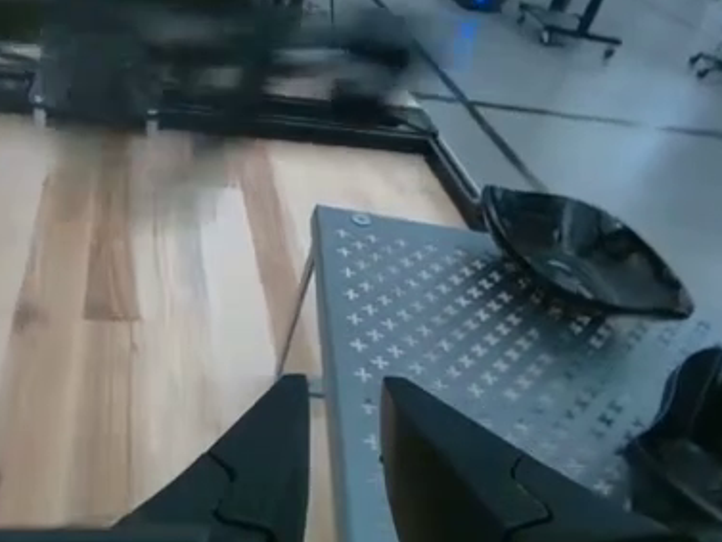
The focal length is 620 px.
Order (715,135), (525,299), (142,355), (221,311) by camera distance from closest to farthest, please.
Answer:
1. (525,299)
2. (142,355)
3. (221,311)
4. (715,135)

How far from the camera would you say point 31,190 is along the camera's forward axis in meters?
0.50

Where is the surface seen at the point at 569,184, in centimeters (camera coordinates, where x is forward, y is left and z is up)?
(307.3, -96.9, 40.1)

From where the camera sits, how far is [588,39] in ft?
16.57

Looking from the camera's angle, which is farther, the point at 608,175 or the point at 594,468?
the point at 608,175

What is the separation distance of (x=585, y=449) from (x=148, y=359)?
0.27m

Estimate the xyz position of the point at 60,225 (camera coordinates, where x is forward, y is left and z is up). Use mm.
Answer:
(477, 242, 37)

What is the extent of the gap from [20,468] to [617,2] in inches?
244.89

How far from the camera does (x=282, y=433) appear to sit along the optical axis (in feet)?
0.26

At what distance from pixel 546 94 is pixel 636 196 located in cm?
107.9

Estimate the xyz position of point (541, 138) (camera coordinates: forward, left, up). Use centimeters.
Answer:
(343.0, -93.3, 69.1)

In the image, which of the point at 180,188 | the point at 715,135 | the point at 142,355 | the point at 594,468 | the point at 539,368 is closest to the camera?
the point at 594,468

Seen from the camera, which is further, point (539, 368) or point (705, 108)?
point (705, 108)

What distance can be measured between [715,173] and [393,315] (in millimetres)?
3879

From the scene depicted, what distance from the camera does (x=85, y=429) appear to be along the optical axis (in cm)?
34.0

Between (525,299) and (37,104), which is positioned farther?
(37,104)

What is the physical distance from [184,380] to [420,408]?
12.87 inches

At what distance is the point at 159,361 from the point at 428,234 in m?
0.19

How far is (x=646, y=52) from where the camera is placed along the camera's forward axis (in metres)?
5.23

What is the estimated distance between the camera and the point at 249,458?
0.07m

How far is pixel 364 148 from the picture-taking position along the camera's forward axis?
72.8cm

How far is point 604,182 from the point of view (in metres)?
3.19

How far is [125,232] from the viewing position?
19.35 inches
